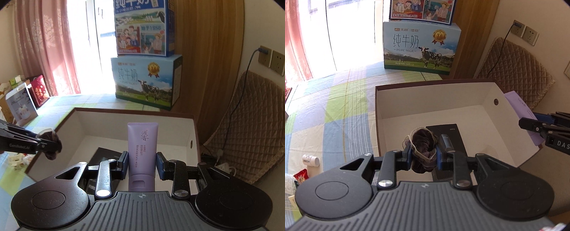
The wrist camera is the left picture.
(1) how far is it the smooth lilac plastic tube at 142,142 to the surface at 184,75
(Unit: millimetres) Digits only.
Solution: 586
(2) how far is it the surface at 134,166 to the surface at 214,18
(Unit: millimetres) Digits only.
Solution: 680
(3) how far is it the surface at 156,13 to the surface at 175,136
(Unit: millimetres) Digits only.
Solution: 405
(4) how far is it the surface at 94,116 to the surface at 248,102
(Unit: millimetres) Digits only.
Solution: 618
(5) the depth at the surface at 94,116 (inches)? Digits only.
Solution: 14.3
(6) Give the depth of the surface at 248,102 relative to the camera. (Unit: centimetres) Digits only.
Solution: 44.6
